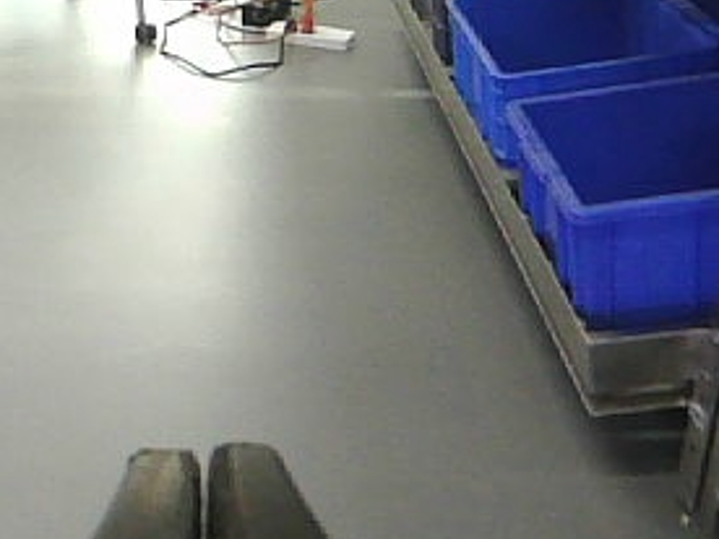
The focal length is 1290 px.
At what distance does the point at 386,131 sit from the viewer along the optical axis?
9.036 feet

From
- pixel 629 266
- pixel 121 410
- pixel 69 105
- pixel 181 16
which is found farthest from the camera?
pixel 181 16

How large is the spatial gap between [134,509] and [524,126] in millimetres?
1758

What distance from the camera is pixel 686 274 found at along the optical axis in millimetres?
1607

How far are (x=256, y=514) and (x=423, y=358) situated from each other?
1.862 m

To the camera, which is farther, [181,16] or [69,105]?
[181,16]

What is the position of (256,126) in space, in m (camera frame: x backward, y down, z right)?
(-2.822, -0.316, -0.227)

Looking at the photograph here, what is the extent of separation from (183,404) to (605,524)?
0.586m

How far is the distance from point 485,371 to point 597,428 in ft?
0.626

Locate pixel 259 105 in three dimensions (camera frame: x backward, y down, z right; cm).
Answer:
(-293.8, -37.7, -23.0)

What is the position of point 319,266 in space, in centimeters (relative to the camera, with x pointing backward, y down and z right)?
(-220.7, -0.4, -7.0)

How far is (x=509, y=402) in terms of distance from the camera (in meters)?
1.845

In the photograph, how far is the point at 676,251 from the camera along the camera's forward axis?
5.165 ft

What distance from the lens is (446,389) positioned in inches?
73.88

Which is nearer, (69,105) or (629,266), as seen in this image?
(629,266)

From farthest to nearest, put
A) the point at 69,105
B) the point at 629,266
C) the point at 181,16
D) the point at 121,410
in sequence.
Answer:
the point at 181,16 → the point at 69,105 → the point at 121,410 → the point at 629,266

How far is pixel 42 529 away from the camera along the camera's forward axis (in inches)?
59.75

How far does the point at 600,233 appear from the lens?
1.561m

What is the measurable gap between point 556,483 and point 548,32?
3.014 feet

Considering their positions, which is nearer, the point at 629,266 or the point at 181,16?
the point at 629,266

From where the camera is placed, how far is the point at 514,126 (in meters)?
1.855

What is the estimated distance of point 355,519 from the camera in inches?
63.04

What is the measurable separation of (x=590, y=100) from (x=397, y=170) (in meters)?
0.785
